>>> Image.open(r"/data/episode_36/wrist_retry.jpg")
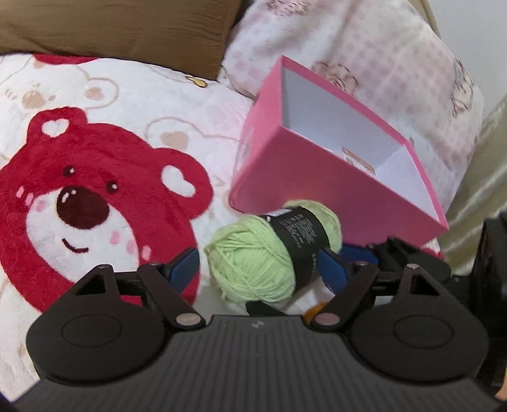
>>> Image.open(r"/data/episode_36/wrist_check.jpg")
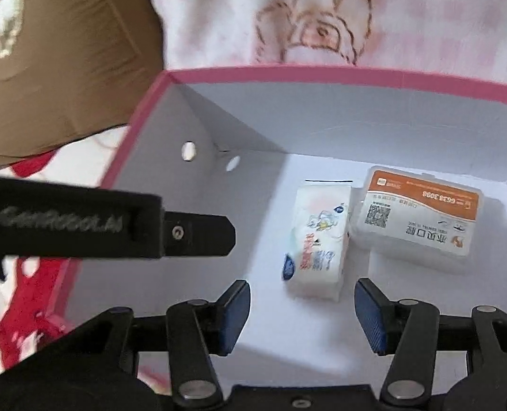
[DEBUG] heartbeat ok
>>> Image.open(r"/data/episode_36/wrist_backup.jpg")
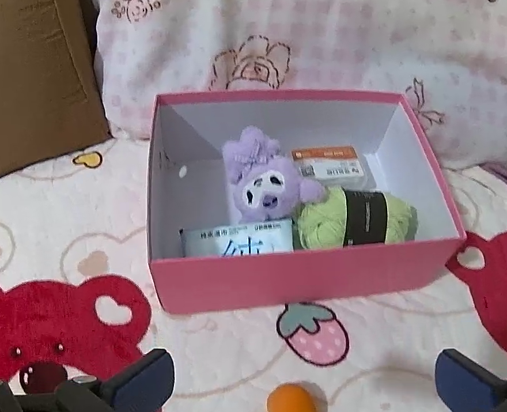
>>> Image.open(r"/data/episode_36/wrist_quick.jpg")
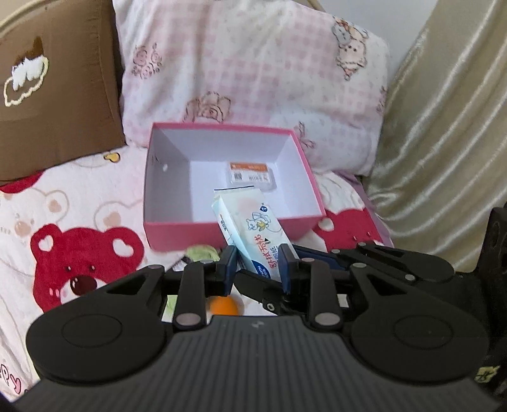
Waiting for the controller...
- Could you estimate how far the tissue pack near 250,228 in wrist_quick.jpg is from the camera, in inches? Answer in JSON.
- {"result_in": 6}
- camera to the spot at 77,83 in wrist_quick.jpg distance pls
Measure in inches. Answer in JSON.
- {"result_in": 12}
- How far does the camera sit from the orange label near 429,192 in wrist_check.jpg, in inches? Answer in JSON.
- {"result_in": 9}
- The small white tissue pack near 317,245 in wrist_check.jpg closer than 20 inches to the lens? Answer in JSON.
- {"result": true}
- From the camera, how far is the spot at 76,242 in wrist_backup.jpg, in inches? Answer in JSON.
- {"result_in": 18}
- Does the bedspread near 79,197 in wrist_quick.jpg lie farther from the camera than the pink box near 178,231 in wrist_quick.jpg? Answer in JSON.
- {"result": true}
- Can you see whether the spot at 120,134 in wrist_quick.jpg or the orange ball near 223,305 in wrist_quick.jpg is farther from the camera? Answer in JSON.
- {"result": "spot at 120,134 in wrist_quick.jpg"}
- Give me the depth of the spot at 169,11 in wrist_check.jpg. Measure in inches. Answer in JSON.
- {"result_in": 12}
